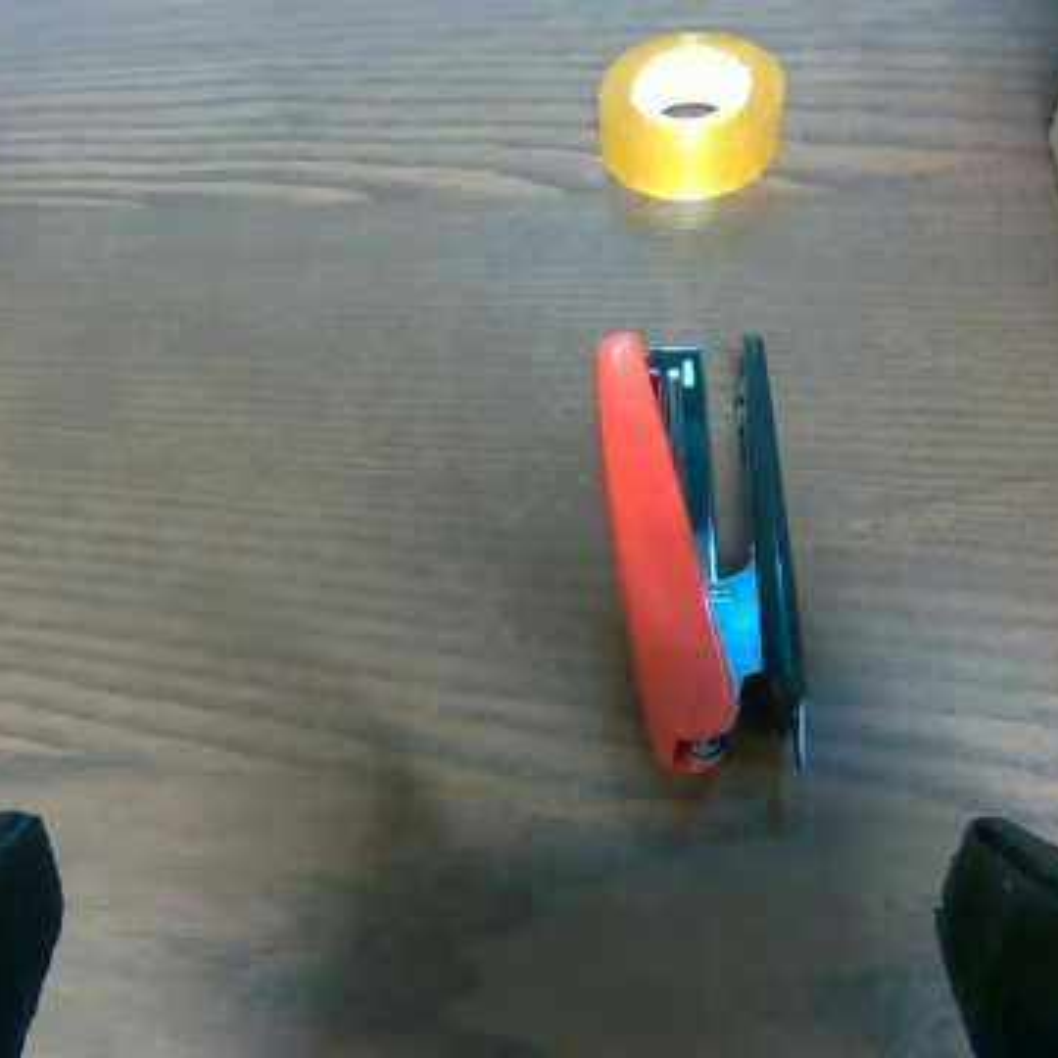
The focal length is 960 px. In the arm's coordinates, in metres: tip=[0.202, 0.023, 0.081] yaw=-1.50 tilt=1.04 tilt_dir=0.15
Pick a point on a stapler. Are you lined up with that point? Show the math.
Stapler: at (715, 650)
Spot straight below the gripper: (545, 993)
Error right in the image ≈ 0.034 m
Error up in the image ≈ 0.056 m
Image right, in the arm's axes = (cos(yaw), sin(yaw)) = (cos(-1.50), sin(-1.50)) = (0.071, -0.997)
Image up, in the arm's axes = (-sin(yaw), cos(yaw)) = (0.997, 0.071)
Move = error right × image right + error up × image up = 0.034 × (0.071, -0.997) + 0.056 × (0.997, 0.071) = (0.058, -0.030) m
New position = tip + move = (0.202, 0.023) + (0.058, -0.030) = (0.260, -0.007) m
Length of the move = √(0.058² + (-0.030)²) = 0.065 m
Lined up (within 0.02 m)? 0.065 ≥ 0.02, so no
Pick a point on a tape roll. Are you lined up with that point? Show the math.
Tape roll: at (697, 83)
Spot straight below the gripper: (545, 993)
Error right in the image ≈ 0.050 m
Error up in the image ≈ 0.237 m
Image right, in the arm's axes = (cos(yaw), sin(yaw)) = (cos(-1.50), sin(-1.50)) = (0.071, -0.997)
Image up, in the arm's axes = (-sin(yaw), cos(yaw)) = (0.997, 0.071)
Move = error right × image right + error up × image up = 0.050 × (0.071, -0.997) + 0.237 × (0.997, 0.071) = (0.240, -0.033) m
New position = tip + move = (0.202, 0.023) + (0.240, -0.033) = (0.442, -0.010) m
Length of the move = √(0.240² + (-0.033)²) = 0.242 m
Lined up (within 0.02 m)? 0.242 ≥ 0.02, so no
